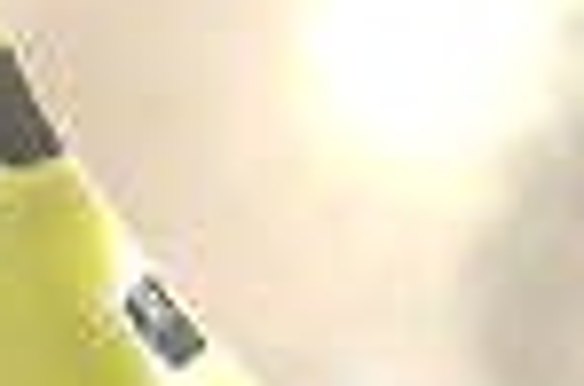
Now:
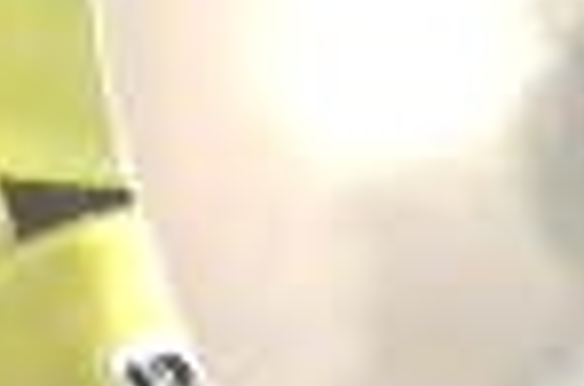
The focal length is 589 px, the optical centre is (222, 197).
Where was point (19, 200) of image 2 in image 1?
hidden
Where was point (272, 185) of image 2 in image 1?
out of view
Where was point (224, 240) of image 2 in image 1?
out of view
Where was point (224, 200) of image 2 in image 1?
out of view
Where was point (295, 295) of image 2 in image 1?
out of view
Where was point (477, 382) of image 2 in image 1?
out of view
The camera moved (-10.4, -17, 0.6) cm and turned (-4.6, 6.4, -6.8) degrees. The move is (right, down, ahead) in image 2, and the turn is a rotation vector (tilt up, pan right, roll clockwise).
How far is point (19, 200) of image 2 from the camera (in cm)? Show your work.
Same point in image 1: hidden, so can't triangulate
Depth ~ 153.9 cm
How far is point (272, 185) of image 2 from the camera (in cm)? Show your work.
Same point in image 1: out of view, so can't triangulate
Depth ~ 20.8 cm
